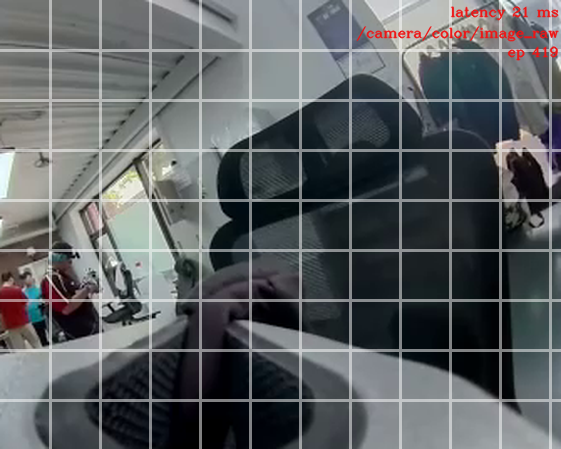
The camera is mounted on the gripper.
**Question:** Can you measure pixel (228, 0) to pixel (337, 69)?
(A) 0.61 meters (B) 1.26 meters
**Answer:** (B)

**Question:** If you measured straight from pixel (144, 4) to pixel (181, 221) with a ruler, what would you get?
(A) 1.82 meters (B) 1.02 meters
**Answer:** (A)

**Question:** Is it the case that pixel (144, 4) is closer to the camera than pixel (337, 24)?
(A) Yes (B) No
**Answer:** (A)

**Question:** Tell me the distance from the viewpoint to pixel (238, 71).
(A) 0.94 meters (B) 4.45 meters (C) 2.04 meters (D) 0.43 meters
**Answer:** (C)

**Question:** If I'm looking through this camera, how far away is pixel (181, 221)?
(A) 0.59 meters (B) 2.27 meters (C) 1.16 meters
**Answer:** (B)

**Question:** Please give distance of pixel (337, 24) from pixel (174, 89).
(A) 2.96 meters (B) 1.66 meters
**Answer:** (B)

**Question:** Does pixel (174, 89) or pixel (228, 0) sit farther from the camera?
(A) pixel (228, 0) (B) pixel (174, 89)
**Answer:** (B)

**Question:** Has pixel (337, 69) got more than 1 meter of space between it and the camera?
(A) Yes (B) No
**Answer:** (A)

